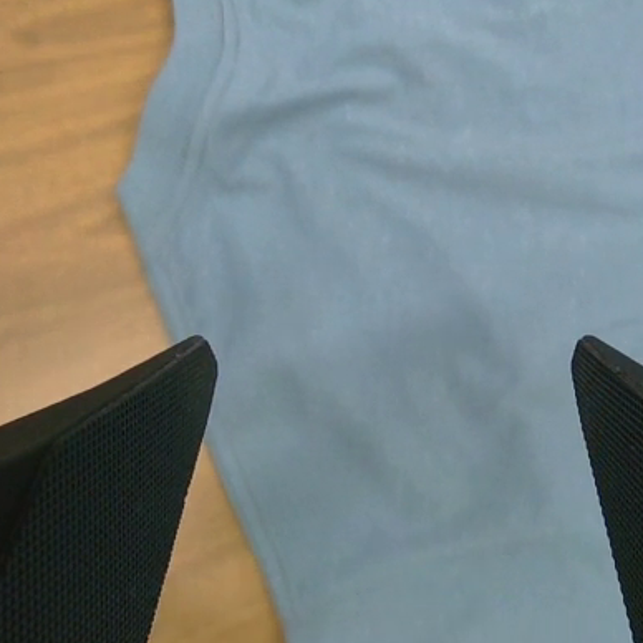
Q: L/R offset to the large dusty grey-blue cloth t-shirt located at [481, 115] from the tips? Reply in plain English.
A: 0.037 m to the right to line up with the large dusty grey-blue cloth t-shirt located at [481, 115].
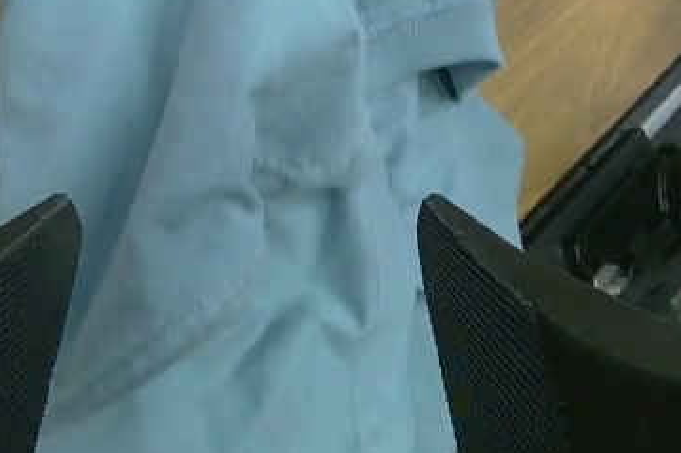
Q: L/R offset to the cloth located at [242, 46] from the tips? Reply in plain English.
A: 0.002 m to the left to line up with the cloth located at [242, 46].
